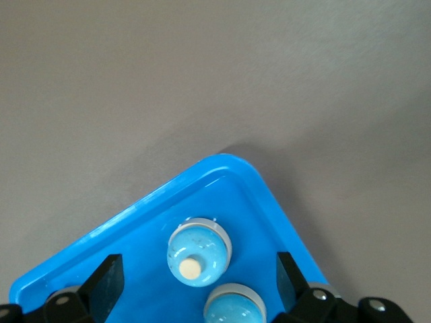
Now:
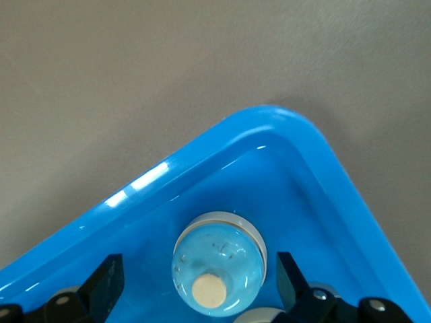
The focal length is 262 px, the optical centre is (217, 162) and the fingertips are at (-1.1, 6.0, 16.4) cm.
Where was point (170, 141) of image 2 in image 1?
[166, 171]
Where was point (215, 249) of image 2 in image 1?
[194, 243]
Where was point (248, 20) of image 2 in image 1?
[216, 93]
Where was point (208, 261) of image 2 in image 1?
[189, 250]
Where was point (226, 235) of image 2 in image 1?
[202, 234]
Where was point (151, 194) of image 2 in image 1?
[154, 206]
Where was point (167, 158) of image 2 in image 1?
[164, 184]
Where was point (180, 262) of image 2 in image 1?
[172, 251]
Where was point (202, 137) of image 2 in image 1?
[187, 171]
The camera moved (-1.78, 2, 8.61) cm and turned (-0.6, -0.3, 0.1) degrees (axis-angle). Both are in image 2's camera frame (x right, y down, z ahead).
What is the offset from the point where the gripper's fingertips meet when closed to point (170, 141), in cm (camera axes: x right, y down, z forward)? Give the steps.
Same point in image 1: (166, 171)
Lens distortion: small
Without the rotation = (166, 171) rotated by (0.6, 0.3, -0.1) degrees = (167, 168)
Shift in y = 168 − 141 = 27 px
Pixels from centre = 168 − 162 = 6 px
Depth = (focal length × move down − pixels from centre × move ahead) / shift = (262 × 2 − 6 × 8.61) / 27 = (524 − 51.66) / 27 = 472.34 / 27 = 17.5 cm
Right of the camera = (x − centre x) × depth / focal length = (170 − 217) × 17.5 / 262 = -3.1 cm
Down from the camera = (y − centre y) × depth / focal length = (141 − 162) × 17.5 / 262 = -1.4 cm
From the fingertips = (right, down, depth) − fingertips = (-3.1, -1.4, 17.5) − (-1.1, 6.0, 16.4) = (-2.0, -7.4, 1.1) cm
Is that point where the fingertips would close? no
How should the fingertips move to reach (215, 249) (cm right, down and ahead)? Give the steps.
Same point in image 1: (194, 243)
Lens distortion: small, but the shift is too small to rely on once the turn is undone
Depth ≈ 14.9 cm
Right of the camera = (x − centre x) × depth / focal length = (215 − 217) × 14.9 / 262 = -0.1 cm
Down from the camera = (y − centre y) × depth / focal length = (249 − 162) × 14.9 / 262 = 4.9 cm
From the fingertips = (right, down, depth) − fingertips = (-0.1, 4.9, 14.9) − (-1.1, 6.0, 16.4) = (1.0, -1.1, -1.5) cm
Is that point where the fingertips would close? maybe
